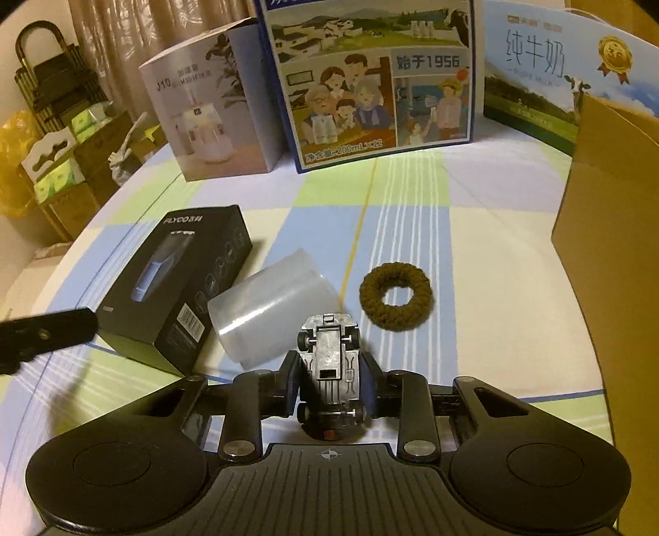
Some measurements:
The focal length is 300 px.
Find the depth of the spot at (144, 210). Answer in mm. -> 352 millimetres
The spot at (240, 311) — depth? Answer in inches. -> 6.8 inches
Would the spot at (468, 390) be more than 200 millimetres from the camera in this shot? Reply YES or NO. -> NO
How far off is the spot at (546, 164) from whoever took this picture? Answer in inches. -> 11.0 inches
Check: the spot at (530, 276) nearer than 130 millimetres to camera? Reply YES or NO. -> NO
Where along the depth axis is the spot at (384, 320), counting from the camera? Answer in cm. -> 18.0 centimetres
